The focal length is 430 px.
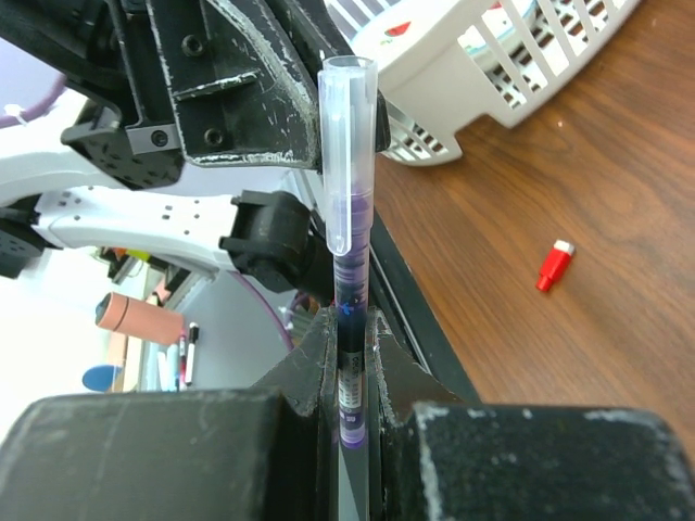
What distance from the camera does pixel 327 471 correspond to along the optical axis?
0.064m

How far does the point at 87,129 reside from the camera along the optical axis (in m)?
0.263

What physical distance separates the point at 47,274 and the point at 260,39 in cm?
297.2

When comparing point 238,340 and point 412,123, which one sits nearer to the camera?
point 412,123

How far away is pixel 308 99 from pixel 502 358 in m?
0.292

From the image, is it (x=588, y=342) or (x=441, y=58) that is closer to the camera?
(x=588, y=342)

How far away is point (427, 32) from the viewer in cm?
30.1

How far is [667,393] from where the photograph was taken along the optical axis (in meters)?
0.252

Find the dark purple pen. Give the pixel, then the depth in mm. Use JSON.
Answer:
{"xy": [350, 315], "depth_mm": 126}

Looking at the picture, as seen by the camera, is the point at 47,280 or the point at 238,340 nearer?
the point at 238,340

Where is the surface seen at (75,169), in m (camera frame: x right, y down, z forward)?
(-0.207, -0.072, 0.311)

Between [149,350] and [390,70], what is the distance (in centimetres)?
75.4

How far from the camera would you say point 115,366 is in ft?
7.350

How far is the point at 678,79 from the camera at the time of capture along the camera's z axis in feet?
1.042

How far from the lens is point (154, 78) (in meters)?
0.150

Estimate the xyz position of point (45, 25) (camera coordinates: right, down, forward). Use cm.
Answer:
(-14.4, -11.2, 19.6)

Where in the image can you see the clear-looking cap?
(348,130)

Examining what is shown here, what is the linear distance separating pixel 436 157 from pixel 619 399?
0.276 meters

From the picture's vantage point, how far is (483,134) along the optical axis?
44.1 centimetres
